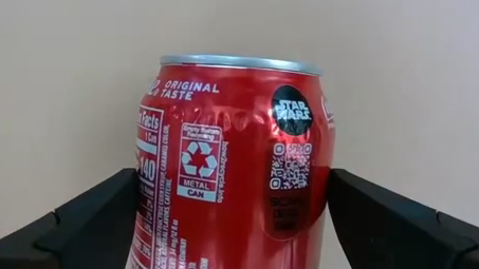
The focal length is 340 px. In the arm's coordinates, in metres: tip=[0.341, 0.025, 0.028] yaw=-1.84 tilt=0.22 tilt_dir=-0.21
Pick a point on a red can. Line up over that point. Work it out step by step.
Red can: at (237, 127)
Spot straight below the gripper: (233, 184)
Gap right in the image ≈ -0.001 m
Gap up in the image ≈ 0.023 m
Image right, in the arm's axes = (cos(yaw), sin(yaw)) = (cos(-1.84), sin(-1.84)) = (-0.266, -0.964)
Image up, in the arm's axes = (-sin(yaw), cos(yaw)) = (0.964, -0.266)
Move = gap right × image right + gap up × image up = -0.001 × (-0.266, -0.964) + 0.023 × (0.964, -0.266) = (0.022, -0.005) m
Target = tip + move = (0.341, 0.025) + (0.022, -0.005) = (0.363, 0.020) m
Distance to move = √(0.022² + (-0.005)²) = 0.023 m
Lined up already (within 0.02 m)? 0.023 ≥ 0.02, so no
